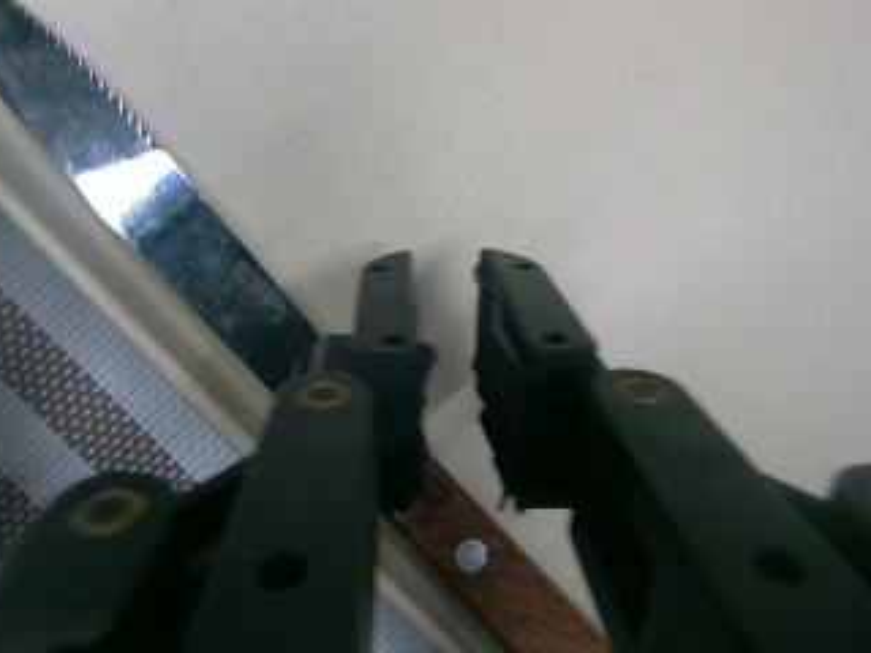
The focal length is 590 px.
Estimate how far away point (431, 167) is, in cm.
11.6
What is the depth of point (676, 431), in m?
0.066
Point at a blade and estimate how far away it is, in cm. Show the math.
Location: (126, 175)
Edge pixels: (91, 201), (156, 147)
Size in the image = sqrt((156 - 91)**2 + (201 - 147)**2) = 85 px
Real size ~ 1.5 cm
Distance from the camera = focal length * real size / size in the image = 590 * 1.5 / 85 = 10.4 cm
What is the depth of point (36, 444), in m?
0.107
